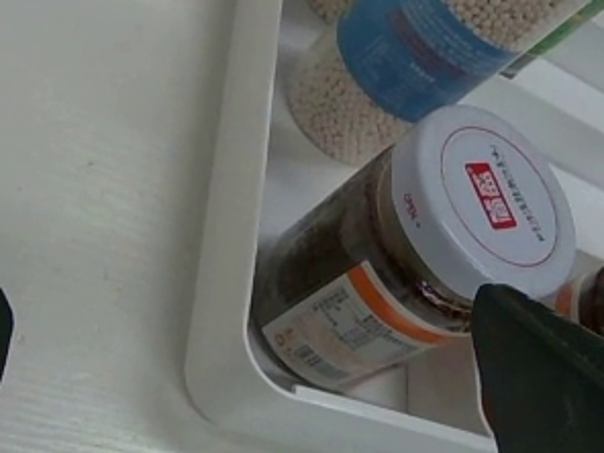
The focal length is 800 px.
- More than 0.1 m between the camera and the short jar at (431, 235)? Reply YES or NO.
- YES
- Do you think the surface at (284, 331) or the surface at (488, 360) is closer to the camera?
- The surface at (488, 360)
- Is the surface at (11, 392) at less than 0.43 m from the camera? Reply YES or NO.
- YES
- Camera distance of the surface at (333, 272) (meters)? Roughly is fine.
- 0.24 m
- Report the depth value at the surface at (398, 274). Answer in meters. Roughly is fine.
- 0.22 m
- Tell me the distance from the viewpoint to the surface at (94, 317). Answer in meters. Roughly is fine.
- 0.25 m
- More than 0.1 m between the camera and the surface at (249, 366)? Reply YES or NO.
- YES
